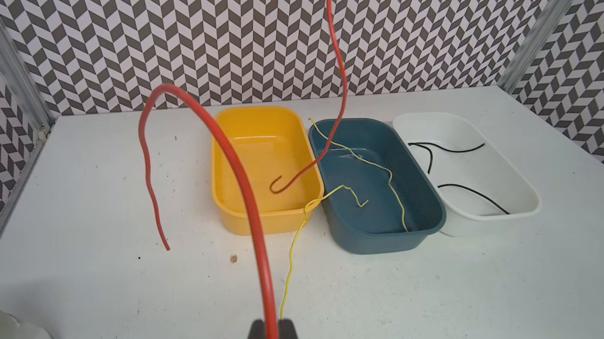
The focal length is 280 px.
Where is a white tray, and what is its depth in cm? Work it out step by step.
Position in the image: (481, 170)
Edges: (444, 112), (498, 232)
Apparent span = sqrt((498 - 444)**2 + (232 - 112)**2) = 132 px
Real span ~ 26.1 cm
Depth = focal length * real span / apparent span = 280 * 26.1 / 132 = 55.4 cm
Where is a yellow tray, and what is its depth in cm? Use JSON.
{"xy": [266, 134], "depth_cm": 61.7}
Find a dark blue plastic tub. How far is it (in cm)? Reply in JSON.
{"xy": [358, 232], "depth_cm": 39.9}
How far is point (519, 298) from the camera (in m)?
0.40
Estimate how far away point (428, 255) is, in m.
0.45
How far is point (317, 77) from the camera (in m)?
0.72
